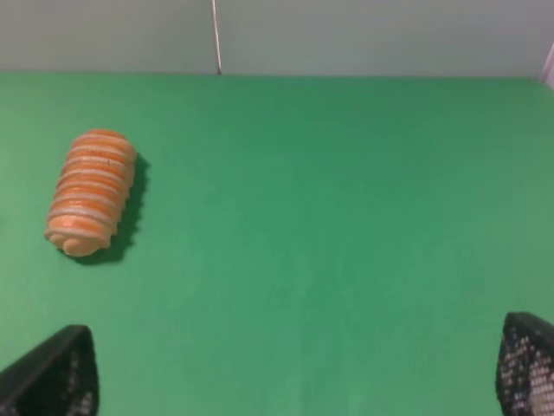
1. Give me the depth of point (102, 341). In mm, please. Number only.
405
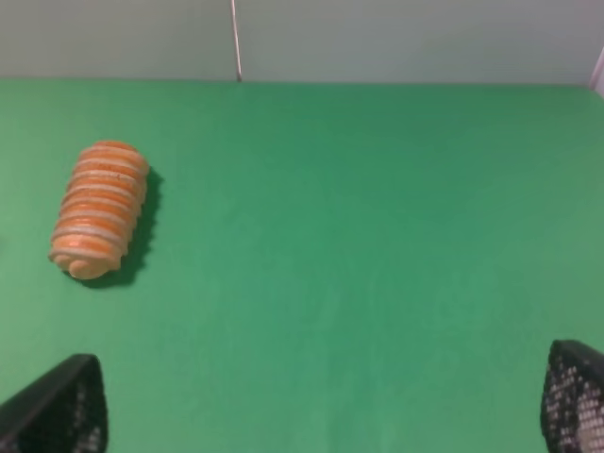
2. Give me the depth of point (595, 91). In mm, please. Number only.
673
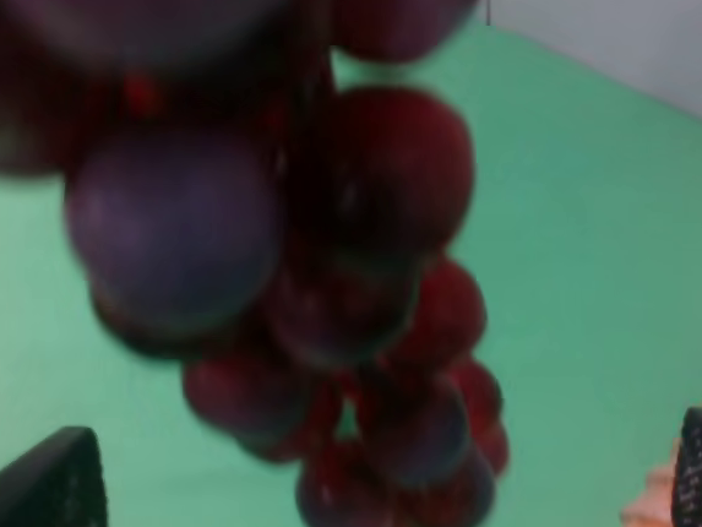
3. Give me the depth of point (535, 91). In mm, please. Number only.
489
